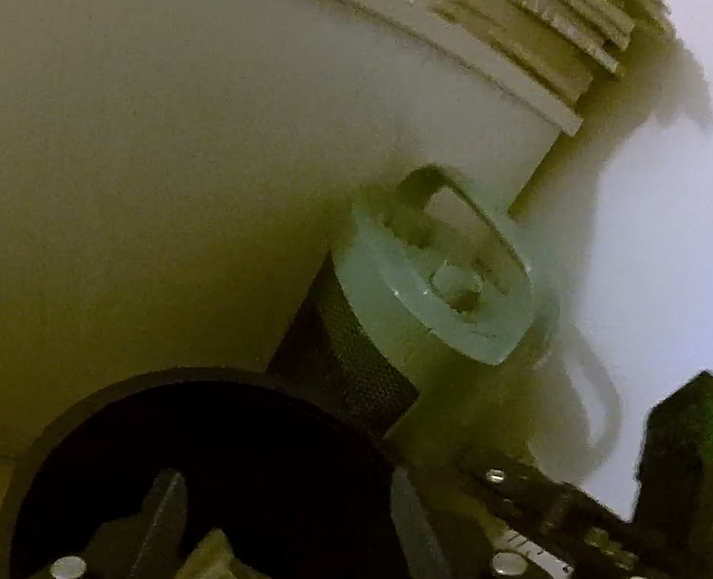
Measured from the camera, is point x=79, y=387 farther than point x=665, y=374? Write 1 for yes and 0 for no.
1

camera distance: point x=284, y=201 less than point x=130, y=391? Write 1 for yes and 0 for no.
0

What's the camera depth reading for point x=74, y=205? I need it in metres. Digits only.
0.357

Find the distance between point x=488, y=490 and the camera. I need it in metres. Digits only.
0.160

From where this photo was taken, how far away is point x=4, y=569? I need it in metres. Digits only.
0.131

